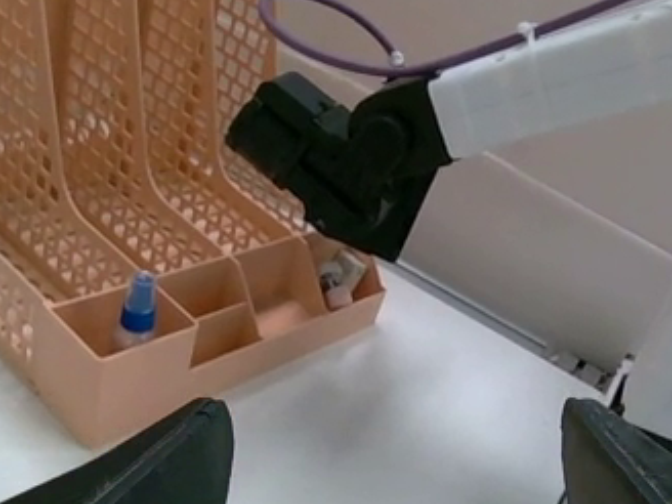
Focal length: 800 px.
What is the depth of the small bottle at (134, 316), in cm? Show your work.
Physical size: about 4.8 cm
Endpoints: (134, 277), (134, 345)
Apparent size = 345 - 277 = 68 px
Distance = focal length * physical size / apparent size = 800 * 4.8 / 68 = 56.5 cm
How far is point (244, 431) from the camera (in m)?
0.650
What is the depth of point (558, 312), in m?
0.932
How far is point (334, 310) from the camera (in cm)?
74.6
